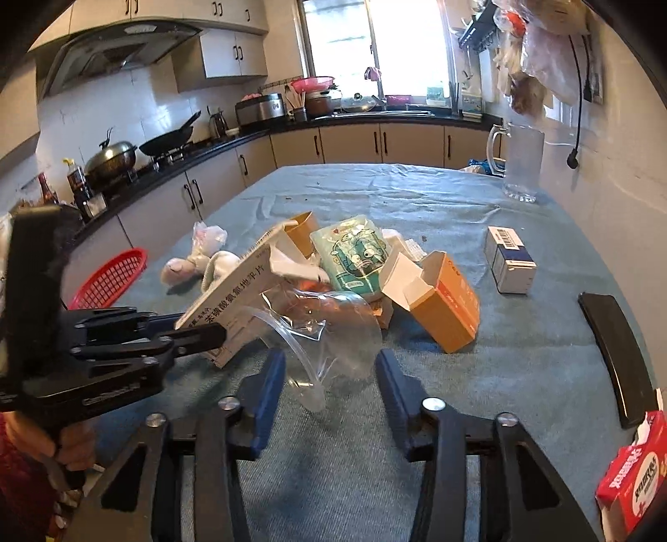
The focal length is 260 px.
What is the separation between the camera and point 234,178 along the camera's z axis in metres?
1.255

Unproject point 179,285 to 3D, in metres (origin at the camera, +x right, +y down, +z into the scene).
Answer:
(-0.189, -0.003, 0.283)

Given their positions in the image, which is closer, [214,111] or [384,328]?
[384,328]

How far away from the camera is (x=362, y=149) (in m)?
1.353

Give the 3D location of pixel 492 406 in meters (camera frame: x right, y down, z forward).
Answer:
(0.112, 0.081, 0.134)

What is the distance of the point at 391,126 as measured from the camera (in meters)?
1.201

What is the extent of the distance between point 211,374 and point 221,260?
95 mm

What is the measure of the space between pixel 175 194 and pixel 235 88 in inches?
59.41

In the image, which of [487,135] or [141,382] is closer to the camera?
[141,382]

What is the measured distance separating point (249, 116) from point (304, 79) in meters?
0.514

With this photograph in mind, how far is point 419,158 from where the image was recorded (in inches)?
49.76

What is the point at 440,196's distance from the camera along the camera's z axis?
0.392 metres

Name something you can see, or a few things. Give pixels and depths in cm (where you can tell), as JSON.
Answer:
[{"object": "white-blue box", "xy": [510, 258], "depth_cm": 19.8}, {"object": "clear plastic cup", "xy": [333, 329]}]

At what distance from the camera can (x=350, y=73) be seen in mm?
1460

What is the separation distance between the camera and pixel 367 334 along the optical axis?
166 mm

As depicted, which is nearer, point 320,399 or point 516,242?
point 320,399

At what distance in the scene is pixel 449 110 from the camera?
4.398ft

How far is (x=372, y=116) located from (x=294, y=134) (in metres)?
0.504
